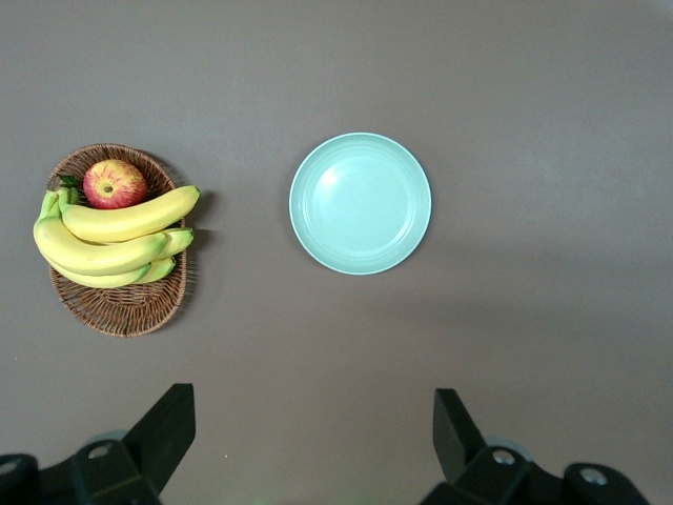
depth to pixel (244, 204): 60 cm
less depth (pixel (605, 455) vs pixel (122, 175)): pixel (122, 175)
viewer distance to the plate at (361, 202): 59 cm
